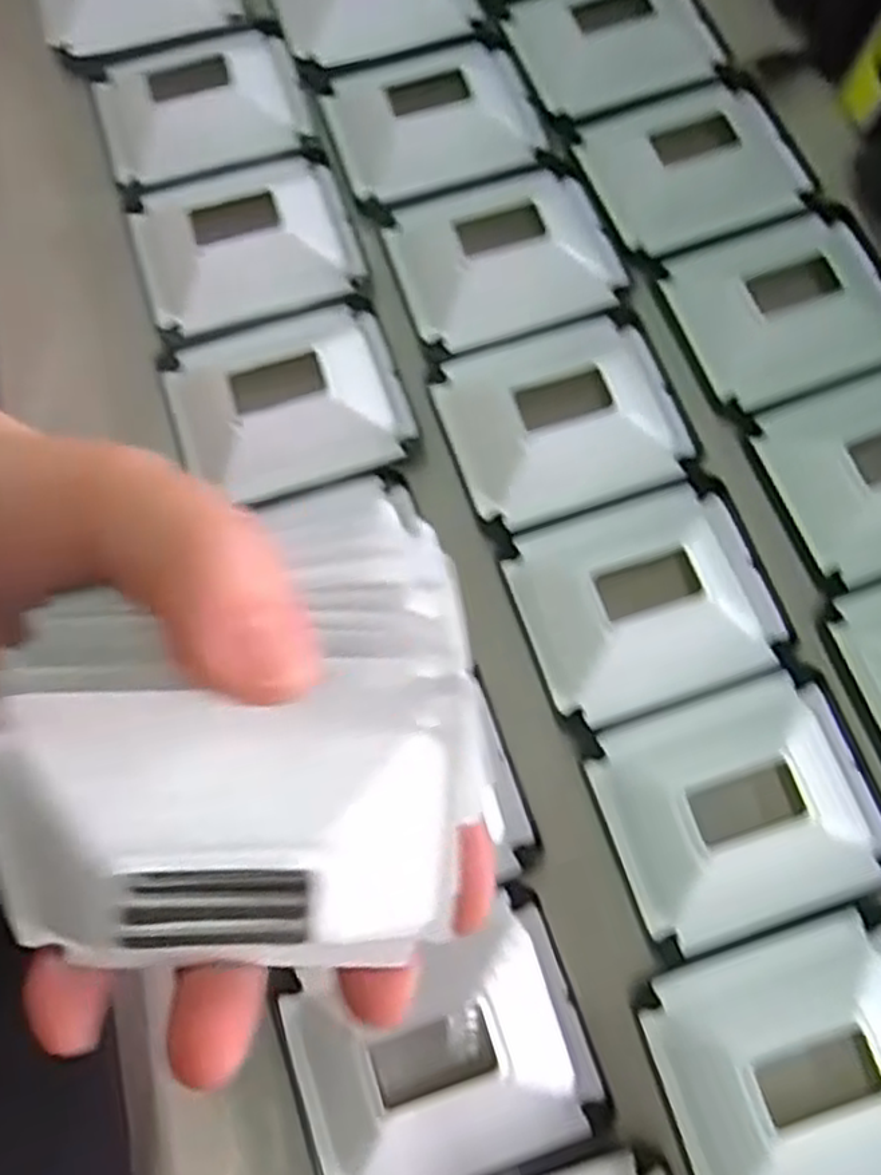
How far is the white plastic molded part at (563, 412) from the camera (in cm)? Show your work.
Edge pixels: (456, 455), (665, 385)
True size ≈ 7.4 cm
Size in the image = √((665 - 456)² + (455 - 385)²) = 220 px
Focal length ≈ 910 px
Depth = focal length · true size / size in the image = 910 · 7.4 / 220 = 30.6 cm
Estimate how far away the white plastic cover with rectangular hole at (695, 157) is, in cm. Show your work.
Edge pixels: (600, 198), (780, 136)
True size ≈ 7.2 cm
Size in the image = √((780 - 600)² + (198 - 136)²) = 190 px
Depth = focal length · true size / size in the image = 910 · 7.2 / 190 = 34.5 cm
